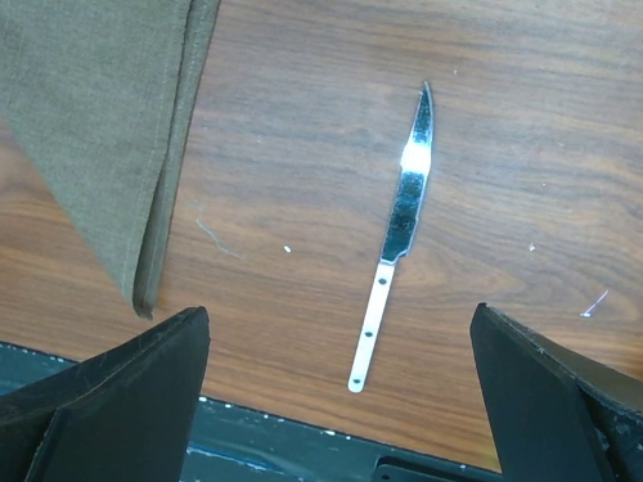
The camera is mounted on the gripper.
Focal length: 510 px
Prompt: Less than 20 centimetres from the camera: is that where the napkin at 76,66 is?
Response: No.

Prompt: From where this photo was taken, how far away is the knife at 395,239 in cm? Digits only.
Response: 33.8

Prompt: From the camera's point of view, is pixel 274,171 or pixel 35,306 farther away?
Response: pixel 35,306

